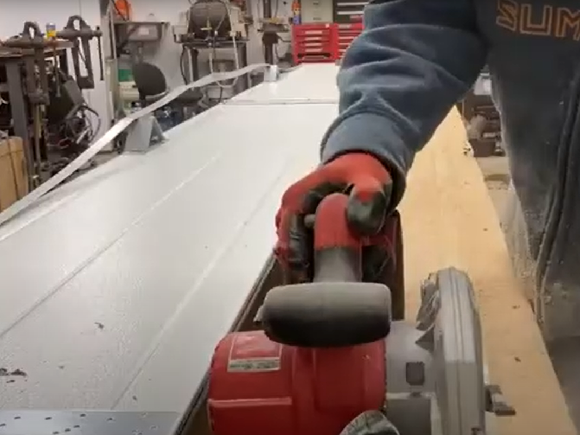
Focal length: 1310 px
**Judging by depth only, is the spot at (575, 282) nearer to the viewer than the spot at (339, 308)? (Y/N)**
N

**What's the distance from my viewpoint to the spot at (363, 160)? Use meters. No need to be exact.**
1.2

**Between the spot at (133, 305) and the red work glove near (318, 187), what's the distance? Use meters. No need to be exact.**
0.3

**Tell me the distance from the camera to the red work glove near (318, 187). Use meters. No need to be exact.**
1.2

